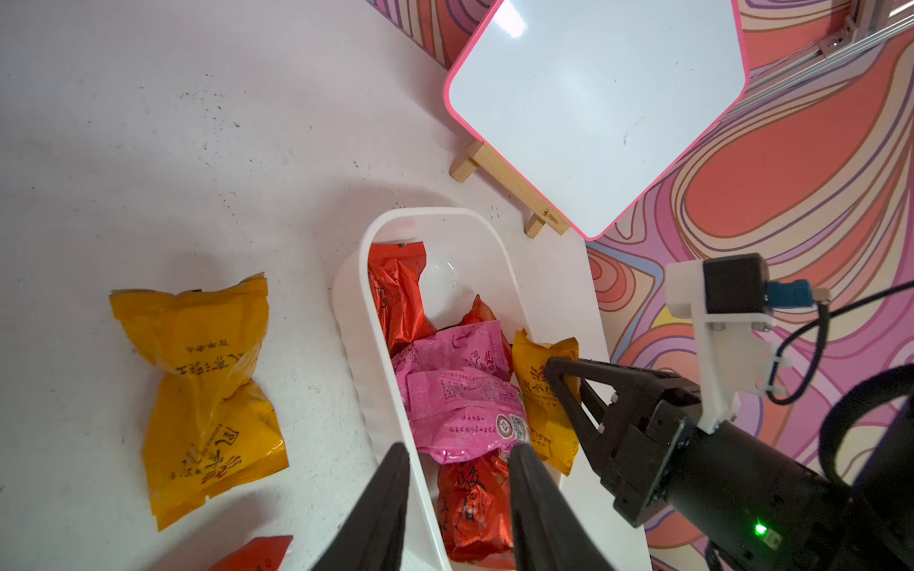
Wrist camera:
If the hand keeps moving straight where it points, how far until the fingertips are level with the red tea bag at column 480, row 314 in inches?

7.6 in

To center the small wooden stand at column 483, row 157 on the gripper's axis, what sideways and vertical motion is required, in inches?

right: 1.1 in, then up: 1.7 in

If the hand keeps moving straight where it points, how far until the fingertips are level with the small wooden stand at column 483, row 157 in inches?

12.0 in

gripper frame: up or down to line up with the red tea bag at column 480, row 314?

down

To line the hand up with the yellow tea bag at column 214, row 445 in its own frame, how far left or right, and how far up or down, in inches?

left: 4.3 in, then down: 1.5 in

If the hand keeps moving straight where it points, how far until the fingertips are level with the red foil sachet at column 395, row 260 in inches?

6.5 in

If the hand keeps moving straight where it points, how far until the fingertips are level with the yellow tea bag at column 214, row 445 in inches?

1.4 in

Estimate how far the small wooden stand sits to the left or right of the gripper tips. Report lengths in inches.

right: 1.1 in

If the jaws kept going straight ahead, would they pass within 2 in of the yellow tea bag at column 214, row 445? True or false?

false

